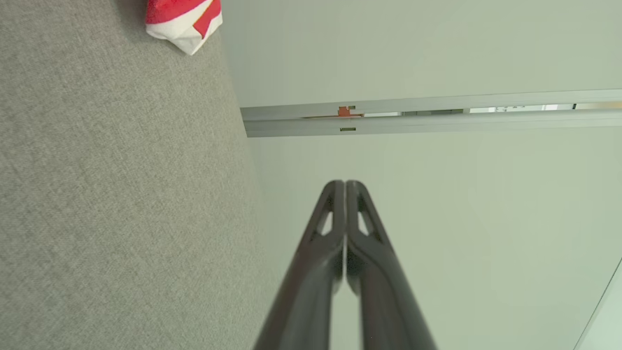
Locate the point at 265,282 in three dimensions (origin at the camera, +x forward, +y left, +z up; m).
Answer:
(0.478, 0.061, -0.148)

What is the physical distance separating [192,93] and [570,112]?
0.763m

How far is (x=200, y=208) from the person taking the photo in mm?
304

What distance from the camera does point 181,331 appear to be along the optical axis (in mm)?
266

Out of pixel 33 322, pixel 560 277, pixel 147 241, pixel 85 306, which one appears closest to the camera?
pixel 33 322

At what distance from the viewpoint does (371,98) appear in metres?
0.715

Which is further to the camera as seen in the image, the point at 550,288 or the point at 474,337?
the point at 474,337

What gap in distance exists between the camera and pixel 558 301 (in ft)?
3.258

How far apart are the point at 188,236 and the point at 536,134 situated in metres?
0.752

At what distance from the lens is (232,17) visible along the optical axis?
2.159ft

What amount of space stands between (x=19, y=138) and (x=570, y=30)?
2.643 ft

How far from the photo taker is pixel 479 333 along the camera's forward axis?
111.3 centimetres

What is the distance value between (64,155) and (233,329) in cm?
25.5

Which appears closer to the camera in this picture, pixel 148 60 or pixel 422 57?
pixel 148 60

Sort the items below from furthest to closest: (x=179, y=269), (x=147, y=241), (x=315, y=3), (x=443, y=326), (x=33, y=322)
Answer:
(x=443, y=326), (x=315, y=3), (x=179, y=269), (x=147, y=241), (x=33, y=322)

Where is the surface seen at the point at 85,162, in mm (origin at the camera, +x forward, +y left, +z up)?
(186, 119, 7)

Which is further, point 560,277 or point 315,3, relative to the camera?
point 560,277

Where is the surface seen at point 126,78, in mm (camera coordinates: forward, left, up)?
(219, 115, 61)

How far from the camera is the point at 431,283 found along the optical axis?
100.0cm

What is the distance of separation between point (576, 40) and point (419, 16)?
1.019 feet

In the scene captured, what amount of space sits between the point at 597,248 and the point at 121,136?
1.139 meters

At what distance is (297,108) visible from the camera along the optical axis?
0.745 metres

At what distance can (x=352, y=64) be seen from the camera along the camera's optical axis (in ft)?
2.232
